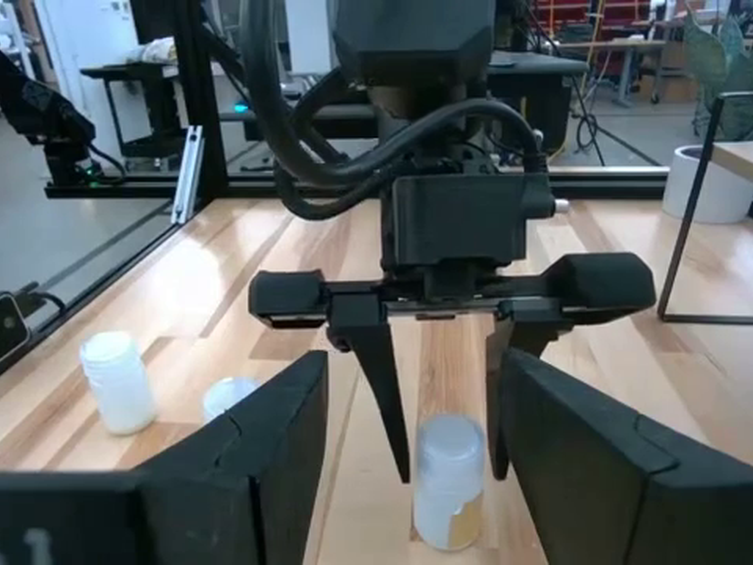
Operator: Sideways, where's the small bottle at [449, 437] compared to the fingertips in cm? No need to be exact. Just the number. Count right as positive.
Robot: 3
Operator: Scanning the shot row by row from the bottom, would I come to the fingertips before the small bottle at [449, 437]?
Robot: no
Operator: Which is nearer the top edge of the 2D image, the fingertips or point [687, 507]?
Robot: the fingertips
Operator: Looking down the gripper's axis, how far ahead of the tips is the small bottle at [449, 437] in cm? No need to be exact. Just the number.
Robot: 10
